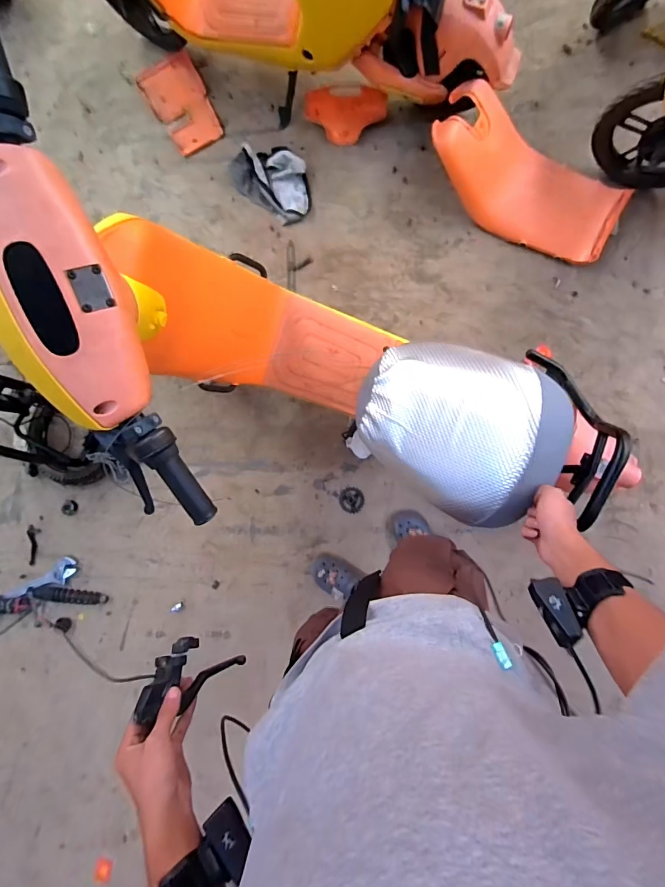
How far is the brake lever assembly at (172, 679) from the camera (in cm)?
56.2
